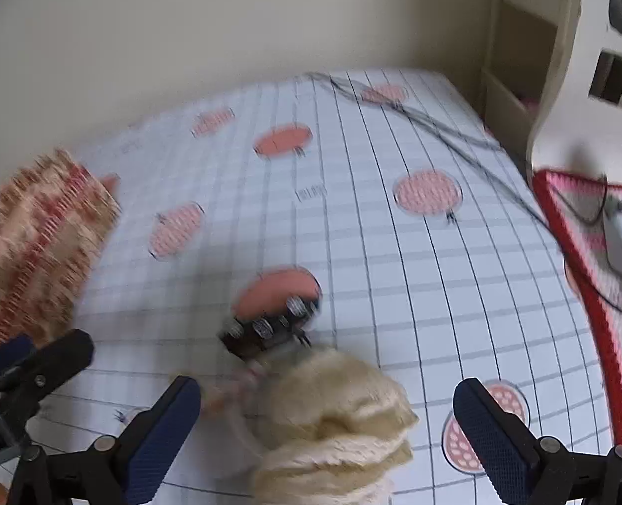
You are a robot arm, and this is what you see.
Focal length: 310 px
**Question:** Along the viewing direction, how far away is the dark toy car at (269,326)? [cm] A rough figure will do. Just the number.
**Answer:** 19

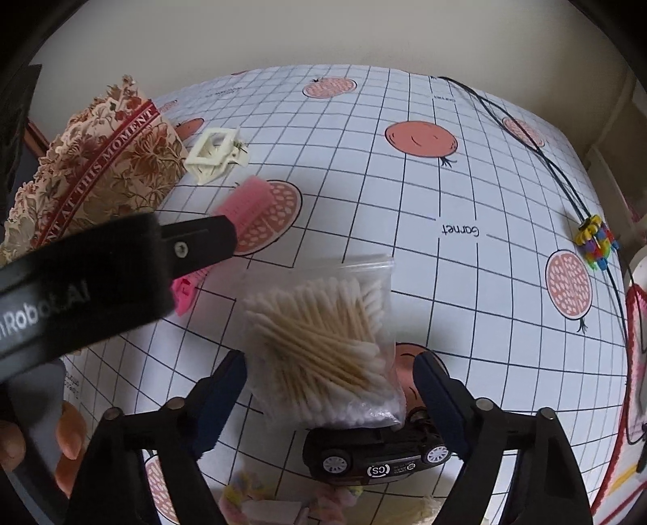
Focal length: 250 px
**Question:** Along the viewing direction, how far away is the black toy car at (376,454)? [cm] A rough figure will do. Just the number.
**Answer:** 9

